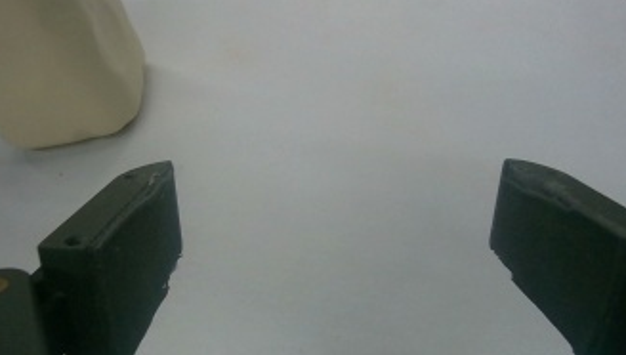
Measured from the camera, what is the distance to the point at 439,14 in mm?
285

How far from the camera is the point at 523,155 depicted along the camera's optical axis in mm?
209

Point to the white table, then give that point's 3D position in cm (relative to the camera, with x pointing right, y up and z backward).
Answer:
(380, 102), at (3.9, 4.3, -24.1)

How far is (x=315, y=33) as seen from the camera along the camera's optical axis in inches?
11.19

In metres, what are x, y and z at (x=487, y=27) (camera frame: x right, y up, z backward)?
(0.113, 0.097, -0.272)

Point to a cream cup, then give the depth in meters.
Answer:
[25,44], 0.183 meters

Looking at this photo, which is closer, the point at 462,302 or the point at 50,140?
the point at 462,302

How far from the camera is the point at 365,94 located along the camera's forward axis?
24.5 cm

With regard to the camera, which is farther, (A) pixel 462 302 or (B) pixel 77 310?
(A) pixel 462 302

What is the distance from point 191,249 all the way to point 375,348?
0.094 m

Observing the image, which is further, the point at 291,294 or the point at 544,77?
the point at 544,77

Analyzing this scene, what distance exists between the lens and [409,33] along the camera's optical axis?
0.903 feet

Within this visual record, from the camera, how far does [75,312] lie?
0.067 metres

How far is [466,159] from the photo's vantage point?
0.211 m

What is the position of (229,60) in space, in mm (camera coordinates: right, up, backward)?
(-55, 78, -276)

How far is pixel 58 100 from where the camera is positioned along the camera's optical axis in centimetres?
21.0

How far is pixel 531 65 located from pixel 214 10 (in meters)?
0.222

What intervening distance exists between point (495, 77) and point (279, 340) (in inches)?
7.46

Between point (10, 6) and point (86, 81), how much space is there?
4.5cm
